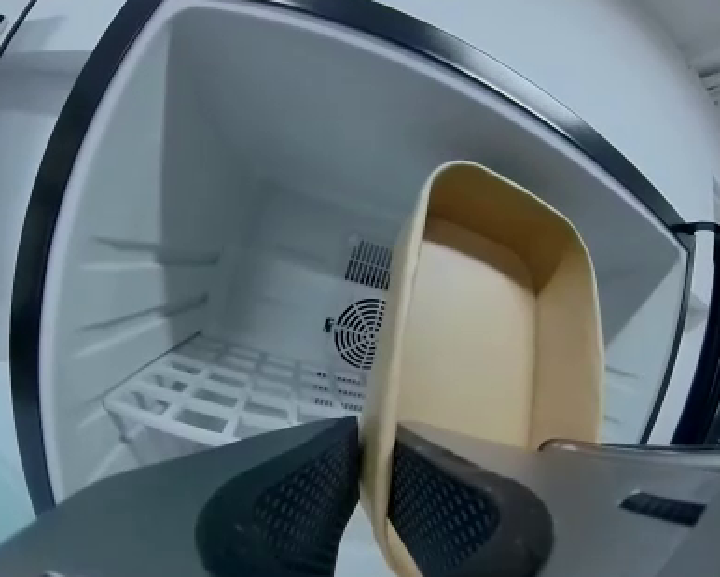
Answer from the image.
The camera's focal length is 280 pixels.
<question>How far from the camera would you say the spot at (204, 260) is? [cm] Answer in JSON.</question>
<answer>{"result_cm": 22.5}</answer>
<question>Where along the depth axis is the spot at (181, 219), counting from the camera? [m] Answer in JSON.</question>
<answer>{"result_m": 0.163}</answer>
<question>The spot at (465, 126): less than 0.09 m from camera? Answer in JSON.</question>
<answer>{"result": false}</answer>
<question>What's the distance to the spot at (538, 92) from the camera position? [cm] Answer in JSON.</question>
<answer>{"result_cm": 10.4}</answer>
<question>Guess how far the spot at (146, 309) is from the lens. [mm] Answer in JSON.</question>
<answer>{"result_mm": 152}</answer>
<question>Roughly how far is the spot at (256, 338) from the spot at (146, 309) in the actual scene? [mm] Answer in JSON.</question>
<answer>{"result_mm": 145}</answer>
